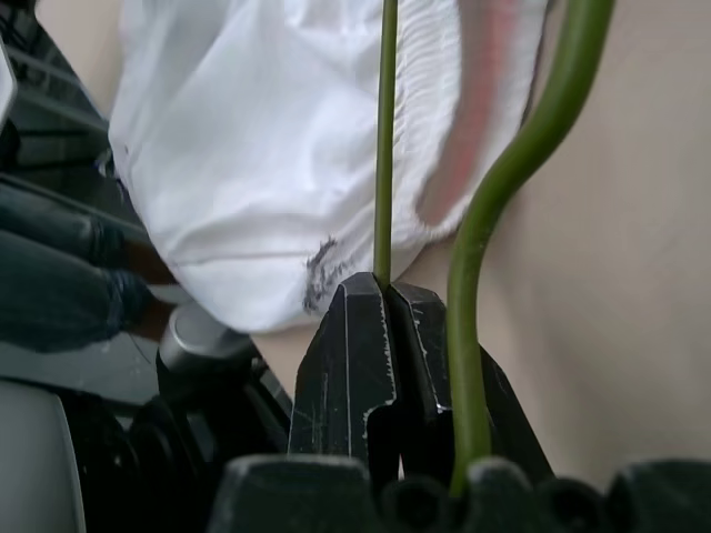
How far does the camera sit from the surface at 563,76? 55 millimetres
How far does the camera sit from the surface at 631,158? 140 millimetres
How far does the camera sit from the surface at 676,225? 130 millimetres
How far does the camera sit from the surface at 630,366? 131 millimetres
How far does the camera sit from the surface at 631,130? 142 millimetres
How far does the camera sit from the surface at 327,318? 74 millimetres
